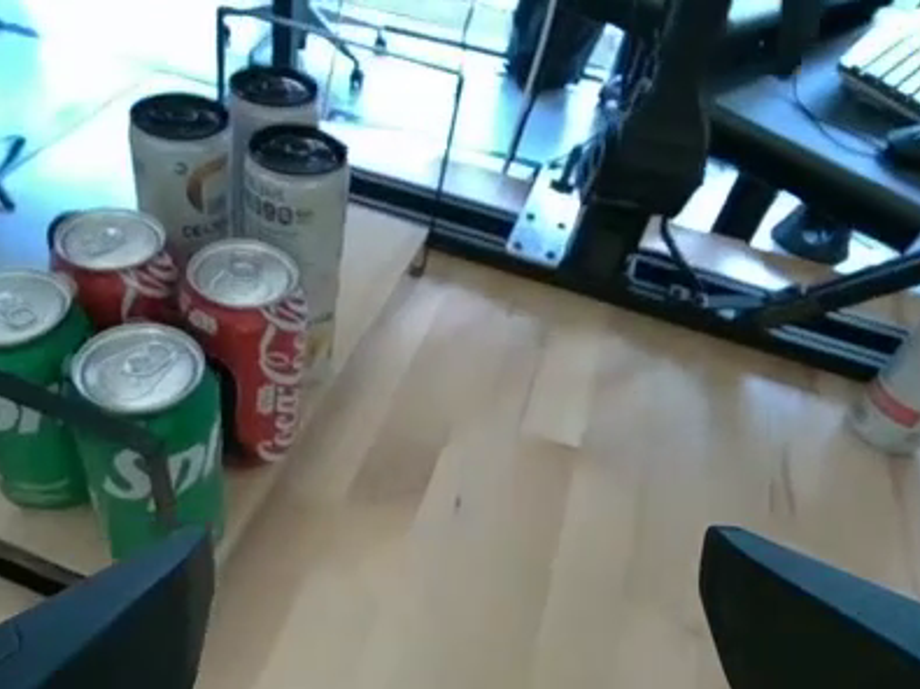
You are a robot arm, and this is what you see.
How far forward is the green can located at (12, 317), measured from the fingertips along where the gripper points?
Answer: Roughly 23.1 cm.
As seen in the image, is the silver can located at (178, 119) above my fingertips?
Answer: Yes.
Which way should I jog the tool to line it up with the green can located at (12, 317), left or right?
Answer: Left.
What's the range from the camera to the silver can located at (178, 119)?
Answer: Roughly 40.3 cm.
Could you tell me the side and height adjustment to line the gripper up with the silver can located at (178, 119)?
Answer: 12.0 cm to the left, then 7.3 cm up.
